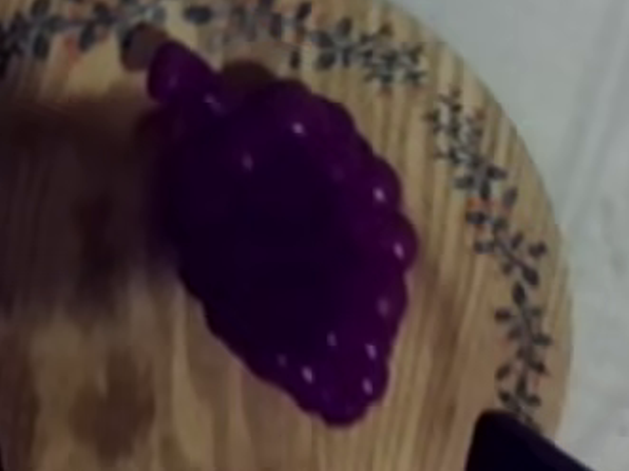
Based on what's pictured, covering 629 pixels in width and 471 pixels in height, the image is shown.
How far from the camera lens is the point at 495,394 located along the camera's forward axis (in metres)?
0.272

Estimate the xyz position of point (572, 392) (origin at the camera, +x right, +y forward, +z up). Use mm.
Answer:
(114, 303, -68)

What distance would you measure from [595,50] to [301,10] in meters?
0.125

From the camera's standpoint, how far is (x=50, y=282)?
23.5 cm

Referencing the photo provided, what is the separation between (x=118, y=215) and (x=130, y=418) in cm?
7.4

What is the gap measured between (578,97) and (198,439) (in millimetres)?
196

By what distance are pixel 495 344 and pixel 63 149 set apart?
0.557ft

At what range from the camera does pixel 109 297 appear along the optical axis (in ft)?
0.793

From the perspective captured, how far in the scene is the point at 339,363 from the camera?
23.6 centimetres

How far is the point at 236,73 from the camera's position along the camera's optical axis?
23.5 cm

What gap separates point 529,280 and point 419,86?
0.281 feet

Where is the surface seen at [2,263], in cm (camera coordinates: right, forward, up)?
(-10.3, 22.9, -0.9)

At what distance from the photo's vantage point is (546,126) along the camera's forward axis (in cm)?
27.4

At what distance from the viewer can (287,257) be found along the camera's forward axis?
0.231 m

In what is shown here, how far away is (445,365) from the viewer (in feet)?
0.863

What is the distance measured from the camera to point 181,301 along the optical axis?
248mm

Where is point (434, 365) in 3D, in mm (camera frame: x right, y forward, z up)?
(44, 263, -47)

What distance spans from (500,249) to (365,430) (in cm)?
8.3
